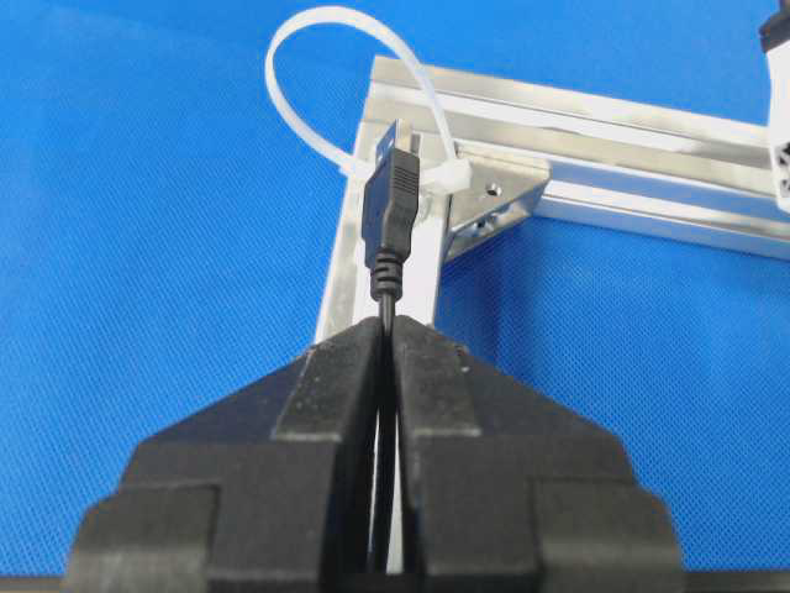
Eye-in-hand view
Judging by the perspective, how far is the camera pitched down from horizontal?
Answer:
59 degrees
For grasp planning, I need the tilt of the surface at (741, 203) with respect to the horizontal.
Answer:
78 degrees
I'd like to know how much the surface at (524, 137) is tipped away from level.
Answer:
2 degrees
